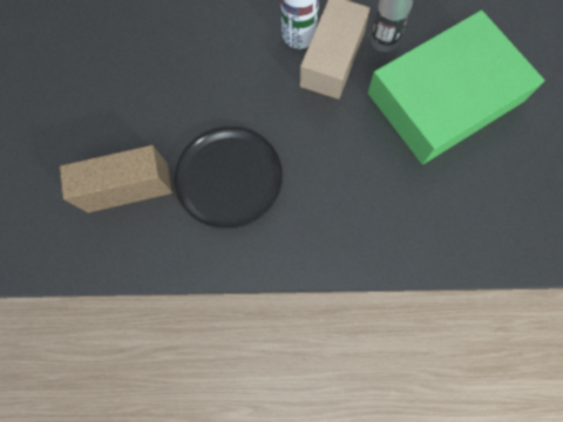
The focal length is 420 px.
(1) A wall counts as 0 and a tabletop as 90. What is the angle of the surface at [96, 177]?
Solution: about 90 degrees
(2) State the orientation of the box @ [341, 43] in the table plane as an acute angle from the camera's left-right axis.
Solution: about 69 degrees
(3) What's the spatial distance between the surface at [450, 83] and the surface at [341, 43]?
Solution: about 16.0 cm
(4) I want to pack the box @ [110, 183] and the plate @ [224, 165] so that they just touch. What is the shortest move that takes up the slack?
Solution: about 0.6 cm
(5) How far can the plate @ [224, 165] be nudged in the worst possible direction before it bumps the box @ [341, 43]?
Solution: about 10.2 cm
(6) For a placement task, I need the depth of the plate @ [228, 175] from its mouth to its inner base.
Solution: about 1.1 cm
